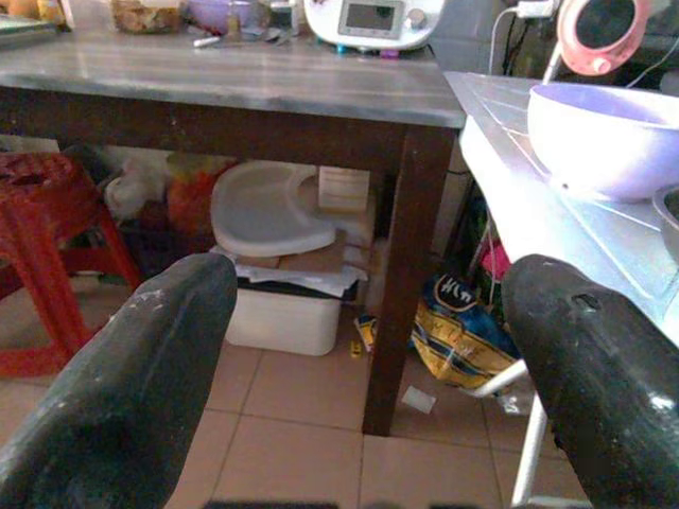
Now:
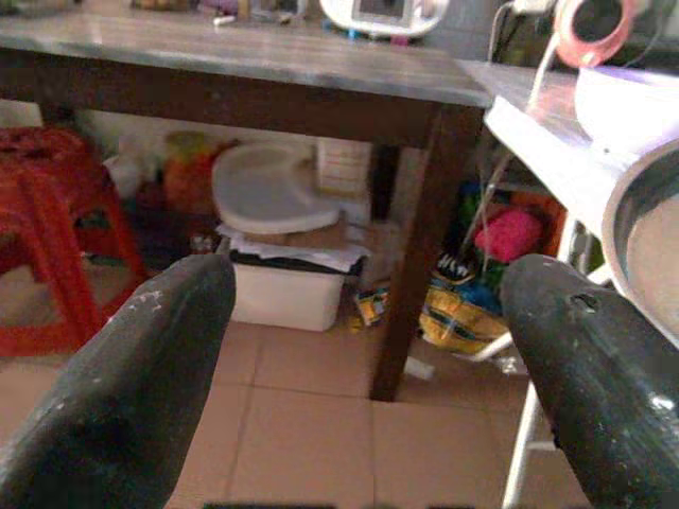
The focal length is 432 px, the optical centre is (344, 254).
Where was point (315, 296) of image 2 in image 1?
[310, 320]
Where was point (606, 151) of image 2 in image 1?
[565, 186]
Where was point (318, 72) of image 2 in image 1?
[274, 95]
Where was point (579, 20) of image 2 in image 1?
[582, 24]
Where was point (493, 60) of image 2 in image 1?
[497, 70]
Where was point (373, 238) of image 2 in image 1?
[374, 259]
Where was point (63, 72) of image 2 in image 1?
[23, 103]
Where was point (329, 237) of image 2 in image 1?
[324, 259]
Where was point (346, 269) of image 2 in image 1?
[339, 294]
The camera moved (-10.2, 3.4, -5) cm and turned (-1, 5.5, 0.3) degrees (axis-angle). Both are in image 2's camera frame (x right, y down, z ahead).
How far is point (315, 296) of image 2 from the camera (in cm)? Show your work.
Match in image 1: (310, 320)
Lens distortion: small
Corrected for the turn = (310, 320) rotated by (1, -5.5, -0.3) degrees = (268, 313)
Shift in x = 268 - 315 = -47 px
Pixels from centre = 268 - 344 = -76 px
Depth = (focal length * move right - pixels from centre * move ahead) / shift = (432 * (-10.2) - (-76) * (-5)) / (-47) = (-4406.4 - 380) / (-47) = -4786.4 / (-47) = 101.8 cm
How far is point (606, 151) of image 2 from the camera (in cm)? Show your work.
Match in image 1: (565, 186)
Lens distortion: small
Corrected for the turn = (565, 186) rotated by (1, -5.5, -0.3) degrees = (515, 180)
Shift in x = 515 - 606 = -91 px
Pixels from centre = 515 - 344 = 171 px
Depth = (focal length * move right - pixels from centre * move ahead) / shift = (432 * (-10.2) - 171 * (-5)) / (-91) = (-4406.4 - (-855)) / (-91) = -3551.4 / (-91) = 39.0 cm
